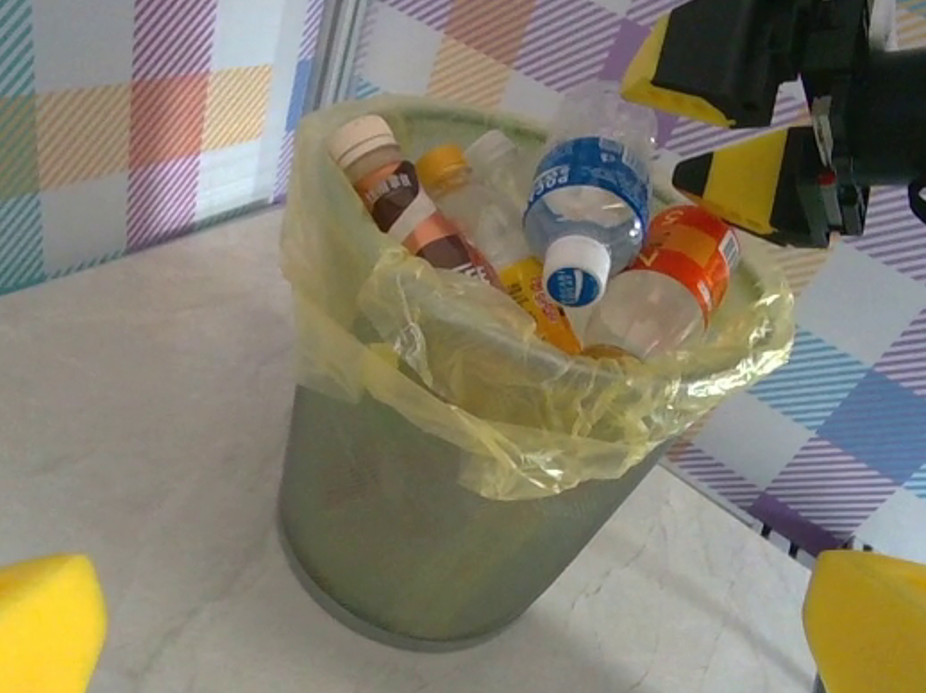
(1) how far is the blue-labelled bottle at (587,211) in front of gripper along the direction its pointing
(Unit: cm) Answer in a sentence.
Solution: The forward distance from the fingertips along the gripper's pointing direction to the blue-labelled bottle at (587,211) is 25.8 cm.
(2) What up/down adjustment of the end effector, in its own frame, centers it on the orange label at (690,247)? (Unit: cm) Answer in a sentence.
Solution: In gripper coordinates, the vertical correction needed to align with the orange label at (690,247) is 5.4 cm down.
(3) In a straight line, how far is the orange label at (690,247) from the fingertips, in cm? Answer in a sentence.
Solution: The gap from the gripper tips to the orange label at (690,247) is around 31.7 cm.
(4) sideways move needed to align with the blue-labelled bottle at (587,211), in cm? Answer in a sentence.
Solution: The TCP must translate sideways to align with the blue-labelled bottle at (587,211), by 6.7 cm right.
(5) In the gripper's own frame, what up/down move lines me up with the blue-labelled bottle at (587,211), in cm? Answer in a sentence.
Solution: The TCP, moving up or down in gripper coordinates to center on the blue-labelled bottle at (587,211), needs to go 2.6 cm down.
